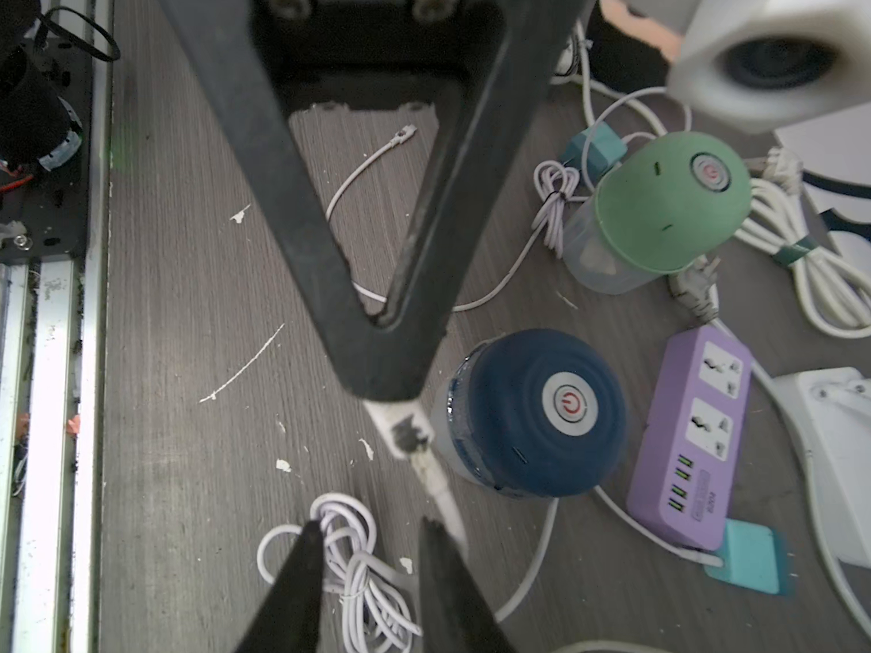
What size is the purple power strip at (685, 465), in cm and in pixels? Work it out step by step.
Actual span ≈ 16.0 cm
Opposite edges: (671, 541), (711, 327)
Span in pixels = √((711 - 671)² + (541 - 327)²) = 218 px
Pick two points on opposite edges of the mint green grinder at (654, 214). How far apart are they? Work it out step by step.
Actual span ≈ 7.9 cm
Opposite edges: (621, 166), (690, 264)
Span in pixels = √((690 - 621)² + (264 - 166)²) = 120 px
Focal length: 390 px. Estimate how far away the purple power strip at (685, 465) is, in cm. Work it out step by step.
Distance from the camera = focal length × actual span / span in pixels = 390 × 16.0 / 218 = 28.6 cm
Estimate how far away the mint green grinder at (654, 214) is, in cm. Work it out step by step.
Distance from the camera = focal length × actual span / span in pixels = 390 × 7.9 / 120 = 25.7 cm
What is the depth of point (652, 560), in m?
0.285
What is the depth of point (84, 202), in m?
0.303
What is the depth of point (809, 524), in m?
0.309
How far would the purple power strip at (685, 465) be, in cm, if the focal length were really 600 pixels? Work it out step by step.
Distance from the camera = focal length × actual span / span in pixels = 600 × 16.0 / 218 = 44.0 cm
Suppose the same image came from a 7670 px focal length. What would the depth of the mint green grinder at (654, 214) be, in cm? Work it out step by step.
Distance from the camera = focal length × actual span / span in pixels = 7670 × 7.9 / 120 = 504.9 cm
